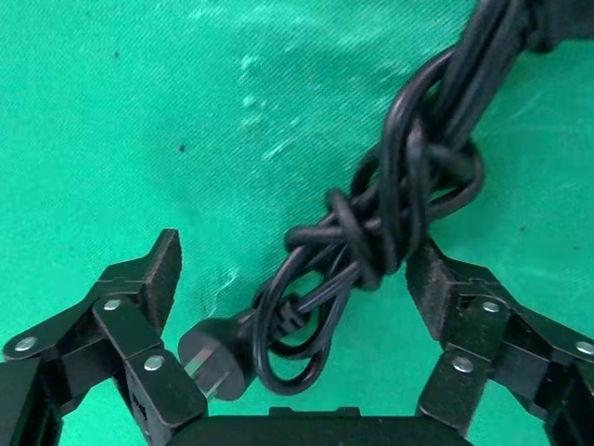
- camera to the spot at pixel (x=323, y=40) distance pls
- 15.0 cm.
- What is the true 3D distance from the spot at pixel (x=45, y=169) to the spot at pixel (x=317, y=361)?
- 15.5 cm.
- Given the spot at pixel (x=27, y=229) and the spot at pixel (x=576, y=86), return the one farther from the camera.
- The spot at pixel (x=27, y=229).
